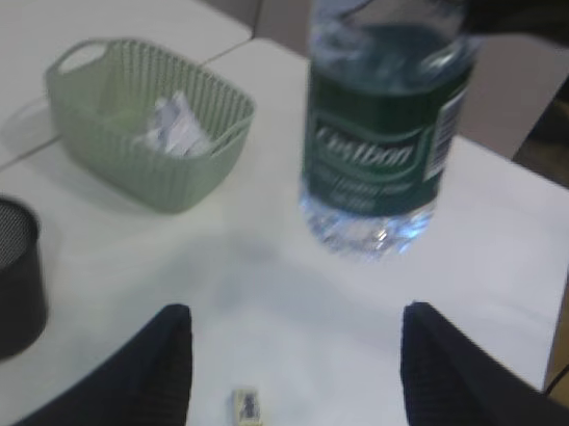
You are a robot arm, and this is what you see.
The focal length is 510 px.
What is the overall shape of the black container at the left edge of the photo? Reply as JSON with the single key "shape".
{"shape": "cylindrical"}
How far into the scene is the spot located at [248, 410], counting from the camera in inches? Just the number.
16.7
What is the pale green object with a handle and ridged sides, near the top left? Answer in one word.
Basket
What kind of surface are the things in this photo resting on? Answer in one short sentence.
They are on a plain white tabletop.
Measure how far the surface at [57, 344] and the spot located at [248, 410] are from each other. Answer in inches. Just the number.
6.8
